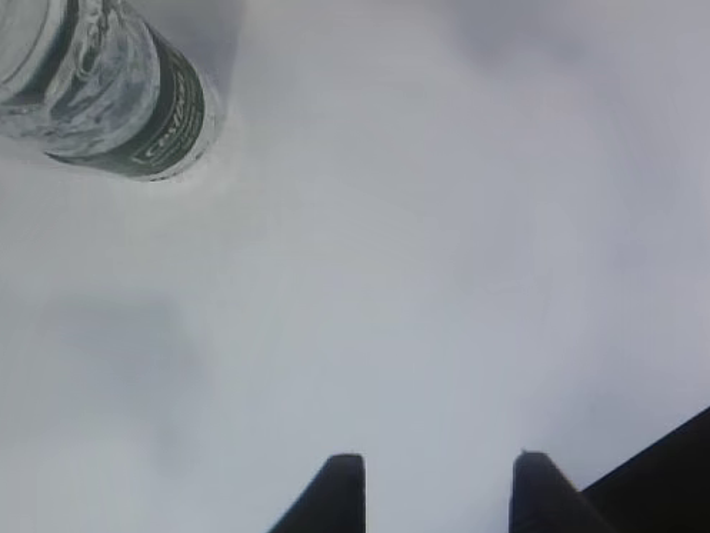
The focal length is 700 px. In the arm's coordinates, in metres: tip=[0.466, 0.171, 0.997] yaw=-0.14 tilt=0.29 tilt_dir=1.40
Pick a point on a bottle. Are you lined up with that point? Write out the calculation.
Bottle: pixel (70, 77)
Spot straight below the gripper: (428, 345)
Offset right in the image ≈ -0.108 m
Offset up in the image ≈ 0.094 m
Image right, in the arm's axes = (cos(yaw), sin(yaw)) = (cos(-0.14), sin(-0.14)) = (0.990, -0.140)
Image up, in the arm's axes = (-sin(yaw), cos(yaw)) = (0.140, 0.990)
Move = offset right * image right + offset up * image up = -0.108 * (0.990, -0.140) + 0.094 * (0.140, 0.990) = (-0.094, 0.108) m
Goal = tip + move = (0.466, 0.171) + (-0.094, 0.108) = (0.372, 0.279) m
Length of the move = sqrt((-0.094)^2 + 0.108^2) = 0.143 m
Lined up (within 0.02 m)? 0.143 >= 0.02, so no
